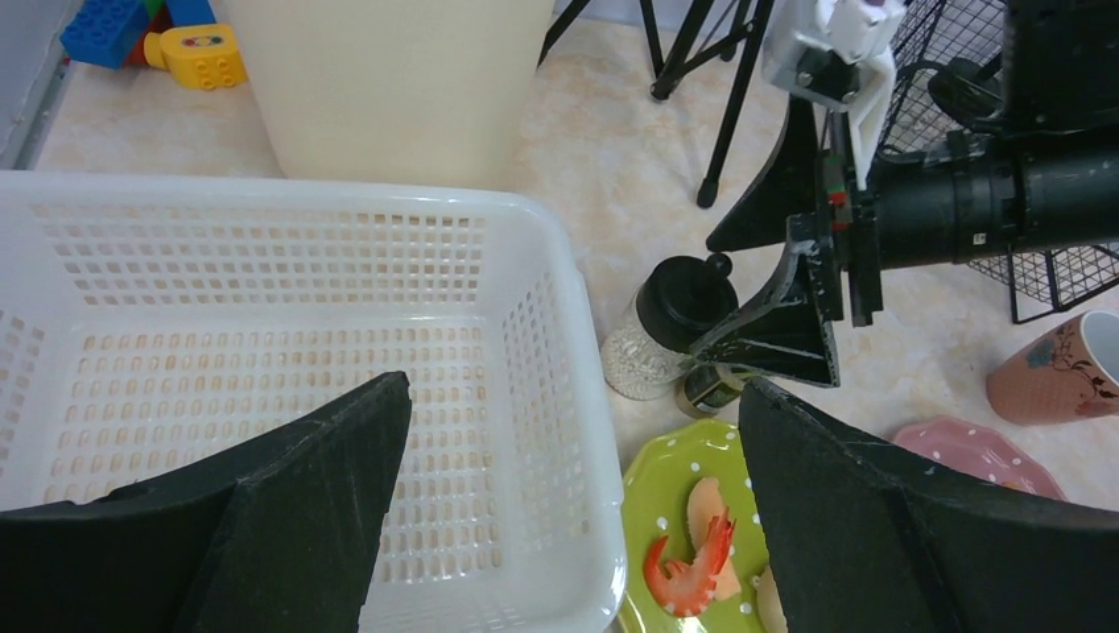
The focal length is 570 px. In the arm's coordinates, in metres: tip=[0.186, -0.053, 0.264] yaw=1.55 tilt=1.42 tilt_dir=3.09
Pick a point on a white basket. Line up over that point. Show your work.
White basket: pixel (211, 297)
Spot straight below the gripper: (476, 547)
Error right in the picture ≈ -0.188 m
Error up in the picture ≈ 0.142 m
Picture right, in the arm's axes = (cos(yaw), sin(yaw)) = (cos(1.55), sin(1.55)) = (0.021, 1.000)
Picture up, in the arm's axes = (-sin(yaw), cos(yaw)) = (-1.000, 0.021)
Move = error right · picture right + error up · picture up = -0.188 · (0.021, 1.000) + 0.142 · (-1.000, 0.021) = (-0.146, -0.185) m
Target = tip + move = (0.186, -0.053) + (-0.146, -0.185) = (0.040, -0.238) m
Length of the move = √((-0.146)² + (-0.185)²) = 0.236 m
Lined up before moving (within 0.02 m)? 0.236 ≥ 0.02, so no
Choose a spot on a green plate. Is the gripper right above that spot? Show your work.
Green plate: pixel (693, 454)
Spot straight below the gripper: (476, 547)
Error right in the picture ≈ 0.153 m
Error up in the picture ≈ 0.069 m
Picture right, in the arm's axes = (cos(yaw), sin(yaw)) = (cos(1.55), sin(1.55)) = (0.021, 1.000)
Picture up, in the arm's axes = (-sin(yaw), cos(yaw)) = (-1.000, 0.021)
Move = error right · picture right + error up · picture up = 0.153 · (0.021, 1.000) + 0.069 · (-1.000, 0.021) = (-0.066, 0.154) m
Target = tip + move = (0.186, -0.053) + (-0.066, 0.154) = (0.120, 0.101) m
Length of the move = √((-0.066)² + 0.154²) = 0.168 m
Lined up (within 0.02 m)? 0.168 ≥ 0.02, so no
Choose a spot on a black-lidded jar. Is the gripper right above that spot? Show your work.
Black-lidded jar: pixel (685, 300)
Spot straight below the gripper: (476, 547)
Error right in the picture ≈ 0.108 m
Error up in the picture ≈ 0.133 m
Picture right, in the arm's axes = (cos(yaw), sin(yaw)) = (cos(1.55), sin(1.55)) = (0.021, 1.000)
Picture up, in the arm's axes = (-sin(yaw), cos(yaw)) = (-1.000, 0.021)
Move = error right · picture right + error up · picture up = 0.108 · (0.021, 1.000) + 0.133 · (-1.000, 0.021) = (-0.131, 0.111) m
Target = tip + move = (0.186, -0.053) + (-0.131, 0.111) = (0.055, 0.058) m
Length of the move = √((-0.131)² + 0.111²) = 0.172 m
Lined up (within 0.02 m)? 0.172 ≥ 0.02, so no
